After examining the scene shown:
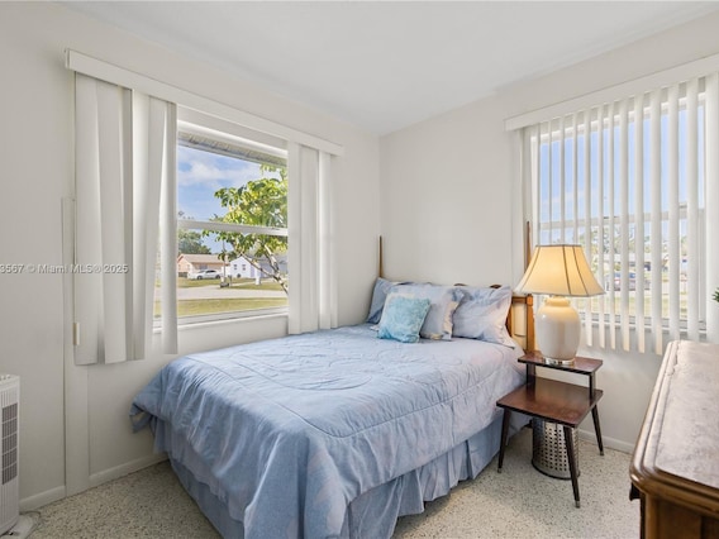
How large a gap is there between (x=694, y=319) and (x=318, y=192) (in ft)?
8.89

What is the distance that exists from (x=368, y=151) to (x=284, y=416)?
2.88 m

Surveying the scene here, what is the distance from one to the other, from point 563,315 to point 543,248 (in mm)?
411

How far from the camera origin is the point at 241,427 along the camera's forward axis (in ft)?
4.56

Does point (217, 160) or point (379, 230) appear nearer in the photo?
point (217, 160)

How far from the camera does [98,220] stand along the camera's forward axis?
1936 millimetres

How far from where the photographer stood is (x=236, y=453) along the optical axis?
4.46ft

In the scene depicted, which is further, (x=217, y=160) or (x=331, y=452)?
(x=217, y=160)

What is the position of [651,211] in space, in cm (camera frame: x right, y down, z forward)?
(176, -35, 201)

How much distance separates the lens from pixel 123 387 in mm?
2080

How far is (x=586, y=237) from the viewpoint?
225cm

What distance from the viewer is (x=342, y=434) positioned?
1271 mm

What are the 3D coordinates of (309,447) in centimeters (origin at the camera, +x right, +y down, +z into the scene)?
(-17, 60, 118)

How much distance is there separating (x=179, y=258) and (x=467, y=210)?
2.26 metres

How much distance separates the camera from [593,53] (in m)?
2.21

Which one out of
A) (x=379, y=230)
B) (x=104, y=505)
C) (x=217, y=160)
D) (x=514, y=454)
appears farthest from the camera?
(x=379, y=230)

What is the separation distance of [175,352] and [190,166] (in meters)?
1.30

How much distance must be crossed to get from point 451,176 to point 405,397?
6.95 ft

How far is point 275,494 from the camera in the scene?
1.14 meters

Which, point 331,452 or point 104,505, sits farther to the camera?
point 104,505

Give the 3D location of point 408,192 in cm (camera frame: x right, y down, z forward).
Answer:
(49, -75, 336)

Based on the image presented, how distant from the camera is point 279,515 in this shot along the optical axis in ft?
3.67

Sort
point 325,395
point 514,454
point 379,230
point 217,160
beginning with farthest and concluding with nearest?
point 379,230 → point 217,160 → point 514,454 → point 325,395
